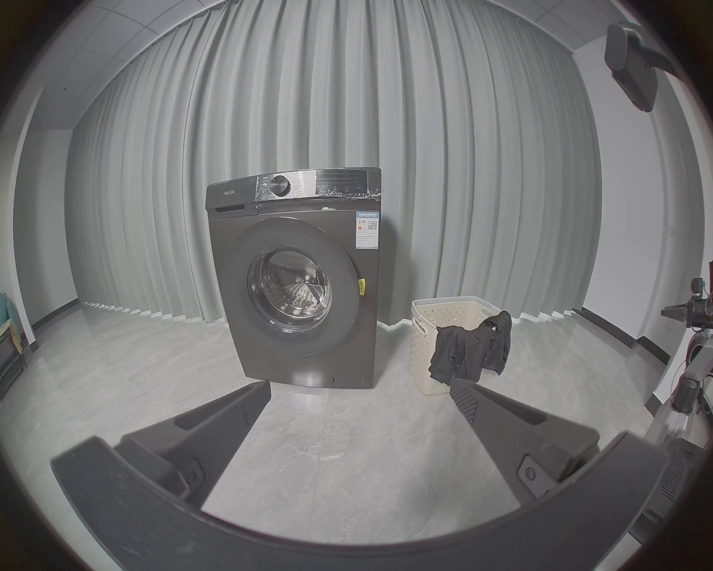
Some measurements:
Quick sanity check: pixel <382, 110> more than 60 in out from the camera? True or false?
False.
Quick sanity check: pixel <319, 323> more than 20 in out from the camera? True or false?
True.
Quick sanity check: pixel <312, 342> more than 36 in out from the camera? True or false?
False.
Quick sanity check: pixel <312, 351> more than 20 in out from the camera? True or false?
True.
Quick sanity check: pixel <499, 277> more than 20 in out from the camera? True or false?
True.
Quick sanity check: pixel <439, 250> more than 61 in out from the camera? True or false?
False.
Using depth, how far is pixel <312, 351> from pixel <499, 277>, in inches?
51 in.
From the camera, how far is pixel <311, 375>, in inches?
29 in.
